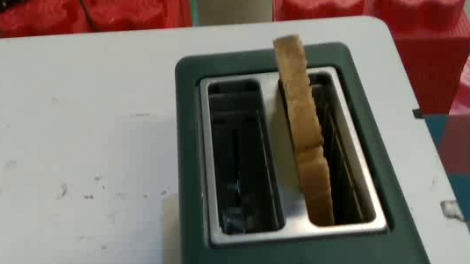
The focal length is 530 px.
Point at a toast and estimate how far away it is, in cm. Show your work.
Position in the image: (304, 145)
Edge pixels: (290, 134), (321, 128)
Apparent size = sqrt((321 - 290)^2 + (134 - 128)^2) = 32 px
True size: about 1.6 cm
Distance from the camera = focal length * true size / apparent size = 530 * 1.6 / 32 = 26.5 cm
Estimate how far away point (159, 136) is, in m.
0.555
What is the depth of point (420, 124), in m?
0.547
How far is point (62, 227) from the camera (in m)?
0.484
